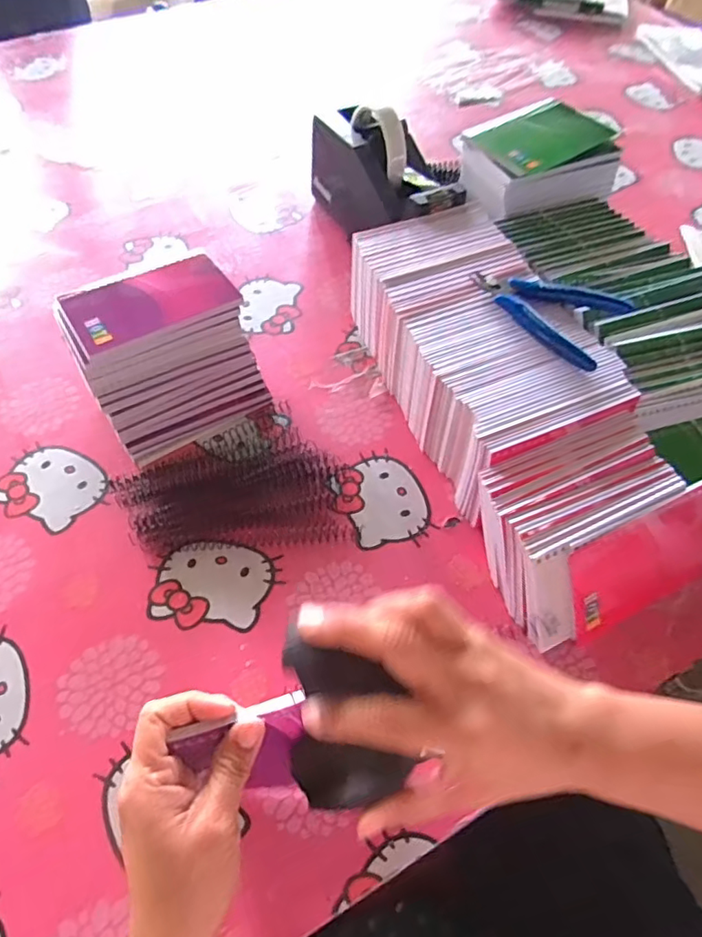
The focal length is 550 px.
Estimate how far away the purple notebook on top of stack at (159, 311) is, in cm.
44.9
